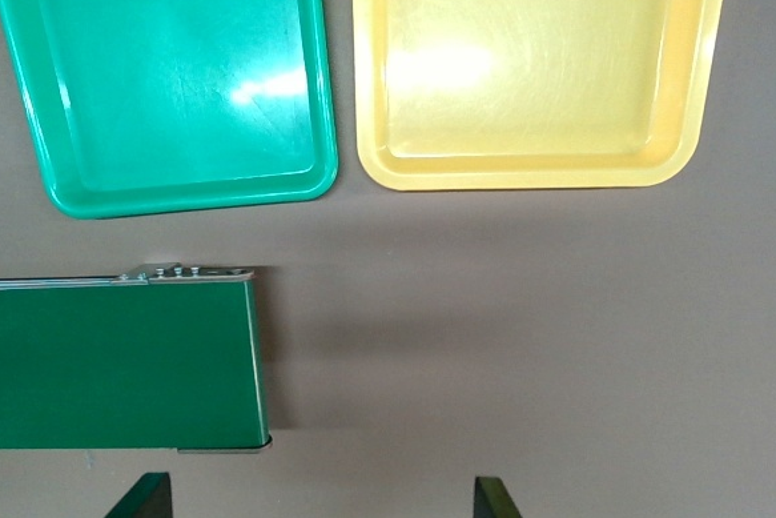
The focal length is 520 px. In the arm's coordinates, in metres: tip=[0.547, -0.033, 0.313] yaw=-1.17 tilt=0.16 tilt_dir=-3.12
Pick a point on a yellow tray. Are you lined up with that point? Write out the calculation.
Yellow tray: at (495, 83)
Spot straight below the gripper: (366, 275)
Gap right in the picture: about 0.107 m
Gap up in the picture: about 0.160 m
Picture right, in the arm's axes = (cos(yaw), sin(yaw)) = (cos(-1.17), sin(-1.17)) = (0.390, -0.921)
Picture up, in the arm's axes = (-sin(yaw), cos(yaw)) = (0.921, 0.390)
Move = gap right * picture right + gap up * picture up = 0.107 * (0.390, -0.921) + 0.160 * (0.921, 0.390) = (0.189, -0.036) m
Goal = tip + move = (0.547, -0.033) + (0.189, -0.036) = (0.736, -0.069) m
Distance to move = sqrt(0.189^2 + (-0.036)^2) = 0.192 m
Lined up (within 0.02 m)? 0.192 >= 0.02, so no
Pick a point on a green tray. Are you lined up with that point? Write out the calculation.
Green tray: at (176, 93)
Spot straight below the gripper: (366, 275)
Gap right in the picture: about -0.159 m
Gap up in the picture: about 0.158 m
Picture right, in the arm's axes = (cos(yaw), sin(yaw)) = (cos(-1.17), sin(-1.17)) = (0.390, -0.921)
Picture up, in the arm's axes = (-sin(yaw), cos(yaw)) = (0.921, 0.390)
Move = gap right * picture right + gap up * picture up = -0.159 * (0.390, -0.921) + 0.158 * (0.921, 0.390) = (0.084, 0.208) m
Goal = tip + move = (0.547, -0.033) + (0.084, 0.208) = (0.631, 0.175) m
Distance to move = sqrt(0.084^2 + 0.208^2) = 0.224 m
Lined up (within 0.02 m)? 0.224 >= 0.02, so no
